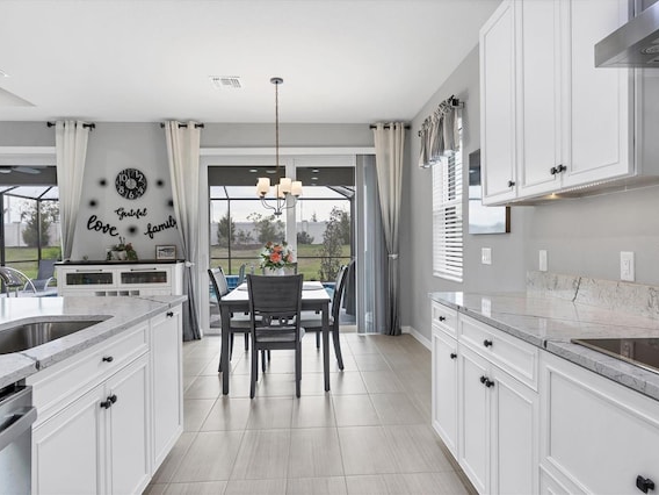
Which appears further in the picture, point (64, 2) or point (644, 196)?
point (64, 2)

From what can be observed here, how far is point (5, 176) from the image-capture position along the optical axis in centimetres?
539

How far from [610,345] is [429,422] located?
185 cm

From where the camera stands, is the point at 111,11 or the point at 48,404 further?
the point at 111,11

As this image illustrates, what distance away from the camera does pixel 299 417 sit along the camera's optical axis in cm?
288

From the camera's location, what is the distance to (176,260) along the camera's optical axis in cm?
507

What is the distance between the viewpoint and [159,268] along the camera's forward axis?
4.95m

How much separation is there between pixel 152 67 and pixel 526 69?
317 cm

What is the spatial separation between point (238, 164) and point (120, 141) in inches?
58.5

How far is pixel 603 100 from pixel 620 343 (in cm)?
83

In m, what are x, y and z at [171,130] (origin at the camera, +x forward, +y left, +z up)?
(5.22, 1.96, 1.44)

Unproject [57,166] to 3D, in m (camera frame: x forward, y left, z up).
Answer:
(5.18, 3.33, 0.99)

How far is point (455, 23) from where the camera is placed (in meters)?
3.08

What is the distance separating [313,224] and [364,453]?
11.8 feet

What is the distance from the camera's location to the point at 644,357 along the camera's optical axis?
105 cm

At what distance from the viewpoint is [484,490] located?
5.71 ft

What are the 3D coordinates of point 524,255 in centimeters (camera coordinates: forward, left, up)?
(270, -125, -5)

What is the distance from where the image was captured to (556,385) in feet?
4.13

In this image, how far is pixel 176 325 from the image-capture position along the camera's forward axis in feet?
7.85

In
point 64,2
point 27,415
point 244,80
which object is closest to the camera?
point 27,415

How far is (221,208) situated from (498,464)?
465 centimetres

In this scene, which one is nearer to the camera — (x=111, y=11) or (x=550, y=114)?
(x=550, y=114)

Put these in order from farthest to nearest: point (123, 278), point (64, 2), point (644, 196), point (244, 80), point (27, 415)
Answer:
1. point (123, 278)
2. point (244, 80)
3. point (64, 2)
4. point (644, 196)
5. point (27, 415)
